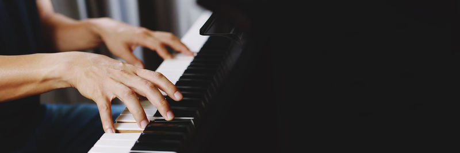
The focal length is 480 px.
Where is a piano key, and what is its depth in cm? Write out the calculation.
Pixel: (161, 137)
Edge pixels: (137, 138), (186, 136)
Size in the image = √((186 − 137)² + (138 − 136)²) = 49 px
True size ≈ 8.3 cm
Depth = focal length × true size / size in the image = 480 × 8.3 / 49 = 81.3 cm
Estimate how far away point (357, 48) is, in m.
0.765
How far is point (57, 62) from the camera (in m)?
0.929
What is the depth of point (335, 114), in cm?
79.1
